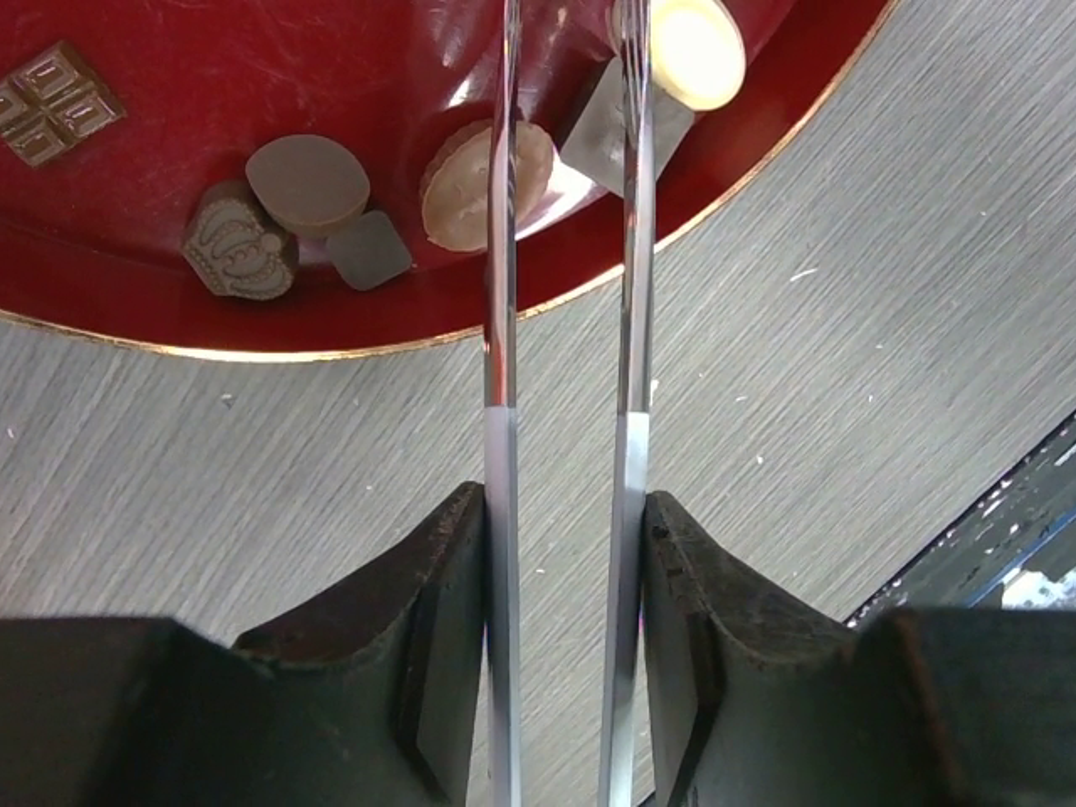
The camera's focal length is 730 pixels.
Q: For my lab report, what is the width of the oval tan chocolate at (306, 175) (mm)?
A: 24 mm or so.
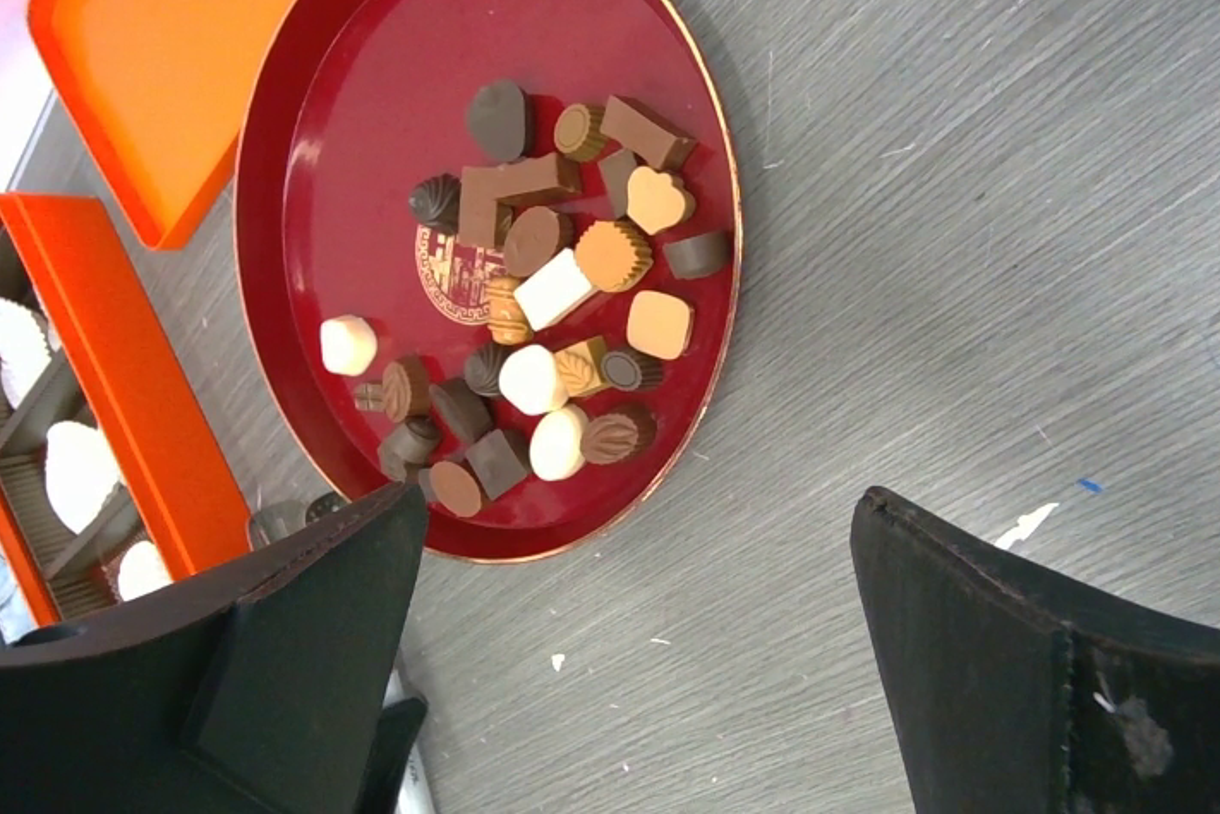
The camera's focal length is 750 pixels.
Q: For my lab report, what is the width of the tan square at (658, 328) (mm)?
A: 27 mm or so.
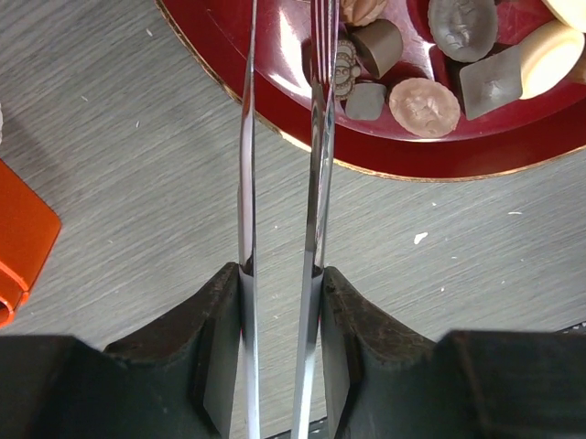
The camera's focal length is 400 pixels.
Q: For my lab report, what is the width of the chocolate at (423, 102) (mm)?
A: 24 mm or so.
